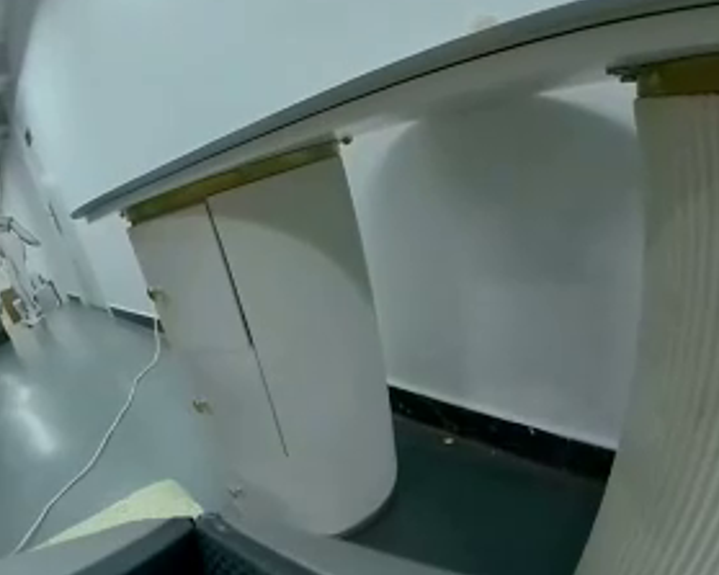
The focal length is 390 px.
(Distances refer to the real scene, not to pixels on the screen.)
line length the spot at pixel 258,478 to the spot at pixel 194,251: 43.2 centimeters
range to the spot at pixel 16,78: 208.0 centimeters
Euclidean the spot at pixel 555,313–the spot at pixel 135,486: 110.8 centimeters
